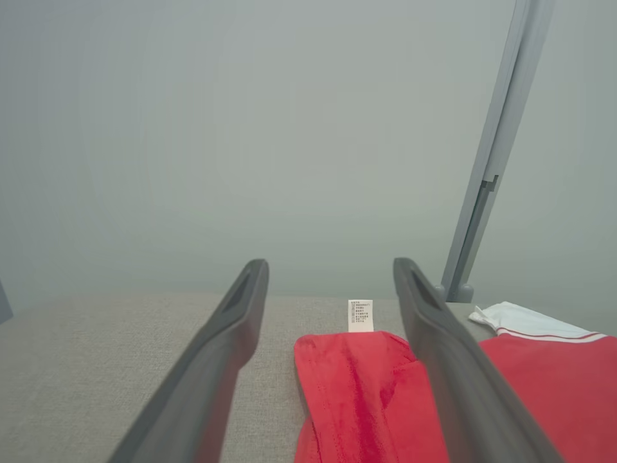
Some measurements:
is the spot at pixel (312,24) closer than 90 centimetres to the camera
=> yes
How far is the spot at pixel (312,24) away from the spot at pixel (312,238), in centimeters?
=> Straight line: 37.9 centimetres.
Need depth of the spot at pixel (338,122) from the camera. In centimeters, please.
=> 57.9 centimetres, roughly.
